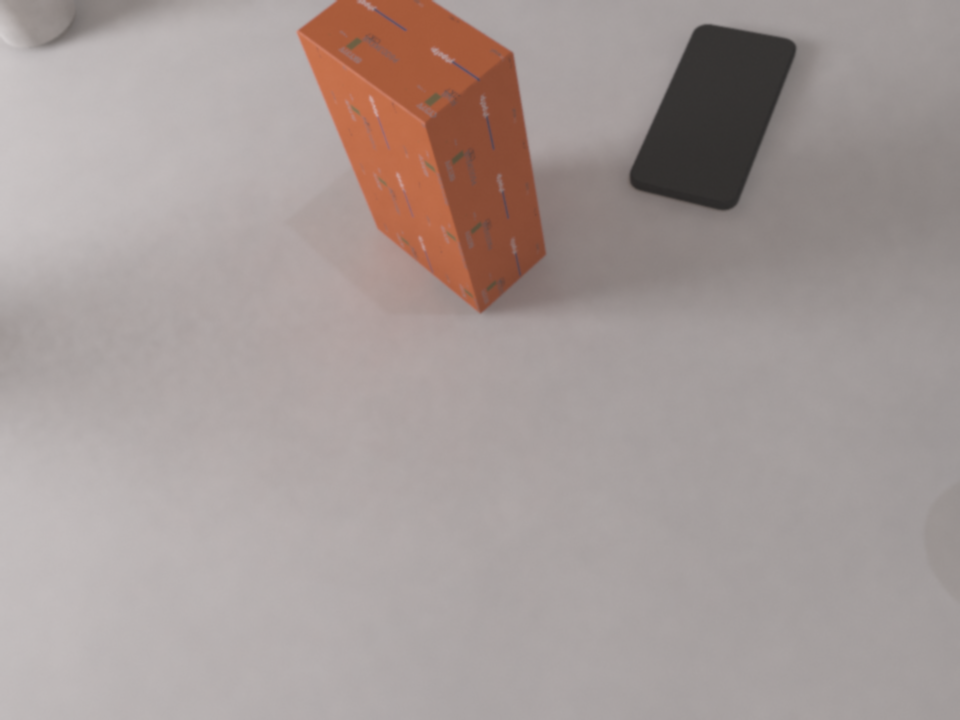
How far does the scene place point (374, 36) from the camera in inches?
20.23

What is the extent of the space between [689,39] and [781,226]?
17.5 cm

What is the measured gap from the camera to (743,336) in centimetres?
60.1

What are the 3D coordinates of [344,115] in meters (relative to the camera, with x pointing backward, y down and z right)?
(-0.564, -0.142, -0.079)

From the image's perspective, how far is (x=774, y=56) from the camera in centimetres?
69.4

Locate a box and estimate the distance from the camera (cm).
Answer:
(432, 138), 49.0 cm

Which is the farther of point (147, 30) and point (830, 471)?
point (147, 30)

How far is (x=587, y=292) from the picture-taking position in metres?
0.633

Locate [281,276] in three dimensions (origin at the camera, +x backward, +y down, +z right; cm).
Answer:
(-67.8, -5.8, -13.9)

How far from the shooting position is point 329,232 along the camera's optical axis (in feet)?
2.263

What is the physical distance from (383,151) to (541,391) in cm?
17.5

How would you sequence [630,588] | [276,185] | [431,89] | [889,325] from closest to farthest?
[431,89] < [630,588] < [889,325] < [276,185]

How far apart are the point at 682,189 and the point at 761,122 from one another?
0.078m

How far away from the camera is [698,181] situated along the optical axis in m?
0.652

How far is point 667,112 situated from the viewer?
0.684 metres

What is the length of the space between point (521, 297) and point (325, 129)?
22.1 cm

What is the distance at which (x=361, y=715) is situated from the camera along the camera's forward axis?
52.7 centimetres

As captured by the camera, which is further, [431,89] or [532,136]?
[532,136]
